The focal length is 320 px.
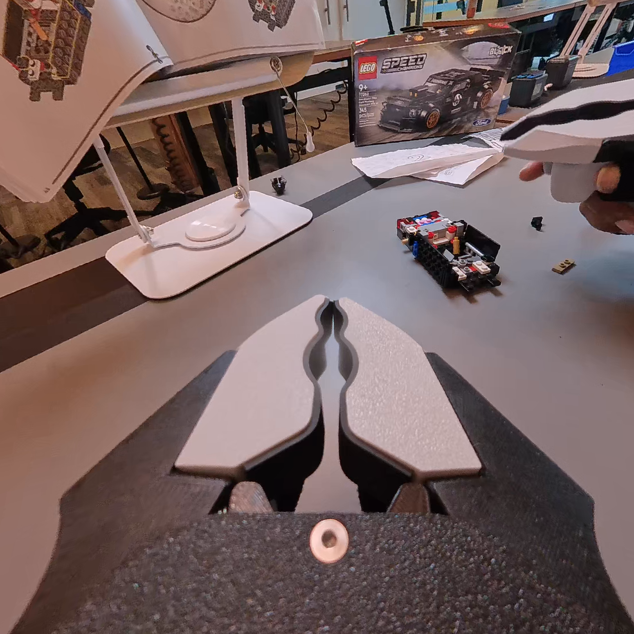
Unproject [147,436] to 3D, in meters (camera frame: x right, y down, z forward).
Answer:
(-0.036, 0.026, 0.071)

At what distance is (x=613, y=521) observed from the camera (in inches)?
5.64

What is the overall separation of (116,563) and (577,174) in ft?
1.011

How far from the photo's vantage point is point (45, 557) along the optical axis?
0.172m

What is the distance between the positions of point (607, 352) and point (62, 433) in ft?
1.263

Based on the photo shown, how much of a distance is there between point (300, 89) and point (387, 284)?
183.9cm

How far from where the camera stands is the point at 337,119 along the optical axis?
363.4cm

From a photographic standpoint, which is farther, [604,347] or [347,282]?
[347,282]

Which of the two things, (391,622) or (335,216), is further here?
(335,216)

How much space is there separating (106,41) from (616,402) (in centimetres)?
39.2

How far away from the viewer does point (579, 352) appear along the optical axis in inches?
8.44

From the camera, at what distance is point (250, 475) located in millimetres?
63

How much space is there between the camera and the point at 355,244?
357 millimetres

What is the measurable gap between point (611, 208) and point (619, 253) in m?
0.088

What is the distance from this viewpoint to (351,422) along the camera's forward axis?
2.84 inches

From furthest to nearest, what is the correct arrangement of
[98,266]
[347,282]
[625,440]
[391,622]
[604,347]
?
1. [98,266]
2. [347,282]
3. [604,347]
4. [625,440]
5. [391,622]

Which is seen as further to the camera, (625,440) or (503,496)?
(625,440)

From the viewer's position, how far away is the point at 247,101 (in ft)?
5.216

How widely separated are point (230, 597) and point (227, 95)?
37.0cm

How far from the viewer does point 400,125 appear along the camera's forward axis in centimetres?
58.3

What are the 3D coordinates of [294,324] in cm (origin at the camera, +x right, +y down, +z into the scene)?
(-0.7, 0.3, 10.7)

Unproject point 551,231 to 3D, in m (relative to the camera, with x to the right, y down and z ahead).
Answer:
(0.255, -0.093, 0.327)

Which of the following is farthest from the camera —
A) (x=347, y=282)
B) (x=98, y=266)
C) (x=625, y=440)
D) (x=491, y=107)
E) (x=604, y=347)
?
(x=491, y=107)
